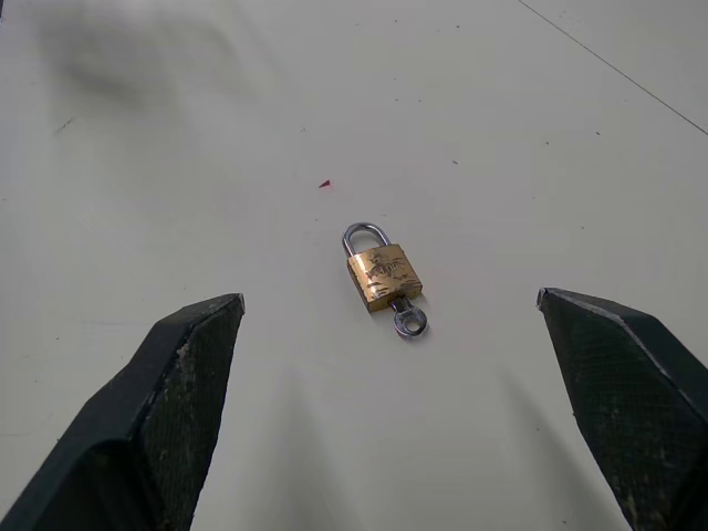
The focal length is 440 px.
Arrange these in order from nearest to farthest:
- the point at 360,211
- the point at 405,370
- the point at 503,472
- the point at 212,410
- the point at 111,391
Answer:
the point at 111,391 → the point at 212,410 → the point at 503,472 → the point at 405,370 → the point at 360,211

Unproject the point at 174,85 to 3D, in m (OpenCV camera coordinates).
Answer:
(-0.105, -0.110, 0.262)

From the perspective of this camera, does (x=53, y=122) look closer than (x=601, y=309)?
No

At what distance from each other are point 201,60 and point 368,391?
241 mm

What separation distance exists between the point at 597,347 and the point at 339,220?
0.444 feet

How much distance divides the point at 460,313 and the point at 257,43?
0.773 ft

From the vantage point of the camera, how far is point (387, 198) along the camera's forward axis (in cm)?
20.9

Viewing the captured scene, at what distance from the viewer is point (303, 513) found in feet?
0.411

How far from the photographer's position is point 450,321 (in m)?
0.171

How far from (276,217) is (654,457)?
165mm

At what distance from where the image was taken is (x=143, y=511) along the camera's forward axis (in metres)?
0.062

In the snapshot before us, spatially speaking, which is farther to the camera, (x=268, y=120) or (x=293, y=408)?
(x=268, y=120)

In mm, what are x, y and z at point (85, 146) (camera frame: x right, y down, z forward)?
(-138, -63, 227)

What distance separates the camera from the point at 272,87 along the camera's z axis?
10.39 inches

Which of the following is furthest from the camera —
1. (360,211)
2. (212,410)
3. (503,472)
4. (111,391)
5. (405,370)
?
(360,211)

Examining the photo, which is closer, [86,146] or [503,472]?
[503,472]

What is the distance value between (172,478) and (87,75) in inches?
11.15

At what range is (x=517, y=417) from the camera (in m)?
0.135

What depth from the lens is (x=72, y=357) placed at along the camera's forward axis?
0.157 meters

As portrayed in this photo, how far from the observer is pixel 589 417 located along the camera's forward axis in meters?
0.082

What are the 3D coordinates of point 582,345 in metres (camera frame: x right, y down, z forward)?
(0.046, 0.016, 0.085)

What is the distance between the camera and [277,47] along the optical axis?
0.293 metres

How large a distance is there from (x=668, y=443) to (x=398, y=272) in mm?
115
